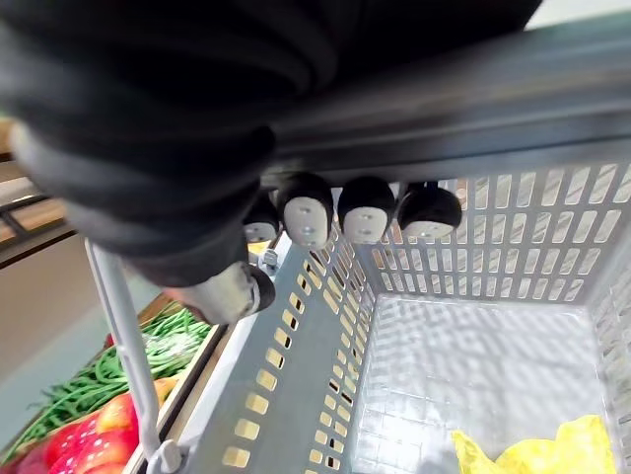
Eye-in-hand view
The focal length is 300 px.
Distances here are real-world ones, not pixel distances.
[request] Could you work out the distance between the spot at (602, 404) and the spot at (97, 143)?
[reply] 36.5 centimeters
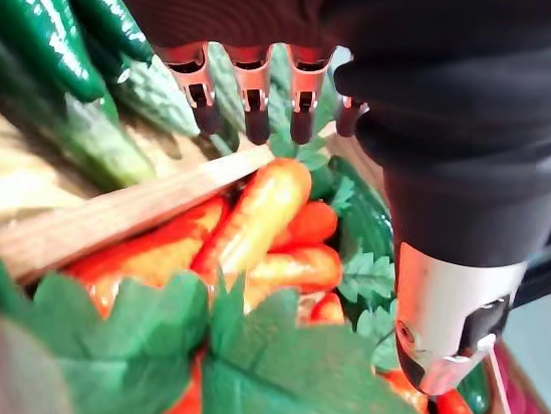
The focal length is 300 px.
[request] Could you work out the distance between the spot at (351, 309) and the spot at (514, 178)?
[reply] 26.7 centimeters
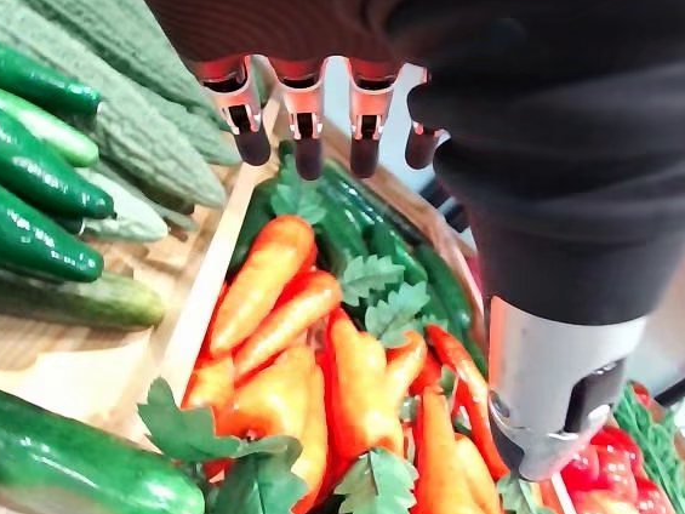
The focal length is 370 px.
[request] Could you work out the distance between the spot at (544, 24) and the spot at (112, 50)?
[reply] 29.9 centimeters
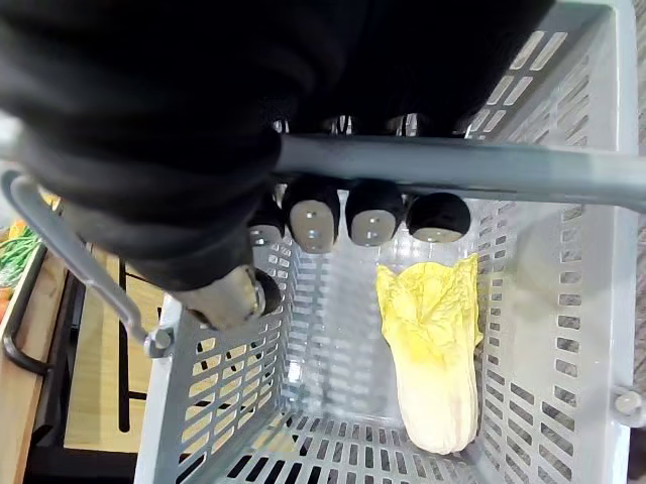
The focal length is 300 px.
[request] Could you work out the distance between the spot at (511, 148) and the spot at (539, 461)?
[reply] 20.4 centimeters
